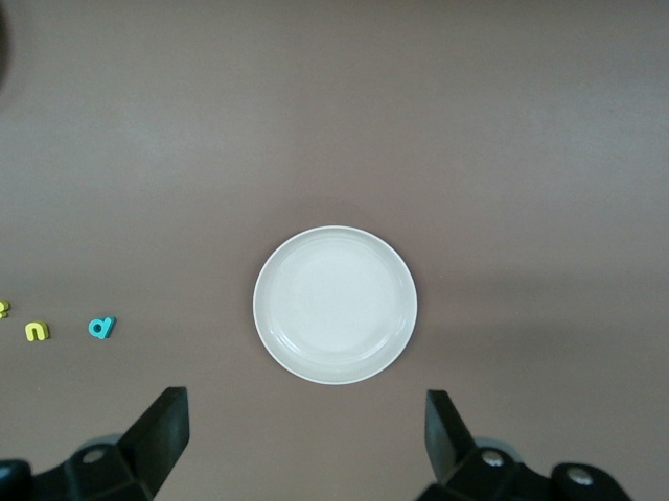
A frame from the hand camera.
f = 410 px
(1) In the actual world, the surface at (314,234) is how far from the surface at (341,51)? Tell me briefly.
Solution: Roughly 21.6 cm.
(2) How far back from the lens is the surface at (278,272)? Answer in a sentence.
Solution: The surface at (278,272) sits about 49.4 cm away.
(3) Let me know the depth of the surface at (314,234). Tell me briefly.
Solution: Around 48.1 cm.
(4) Depth reading at the surface at (266,234)? Answer in a sentence.
Solution: It's roughly 50.0 cm from the lens.
(5) At what distance from the camera does the surface at (341,51) appear? Answer in a sentence.
Solution: The surface at (341,51) sits about 46.9 cm away.
(6) i need the depth for the surface at (200,224)
Tell me briefly.
Solution: Roughly 50.1 cm from the viewpoint.
(7) Report the depth value at the surface at (619,390). Answer in a sentence.
Solution: Its depth is about 51.3 cm.
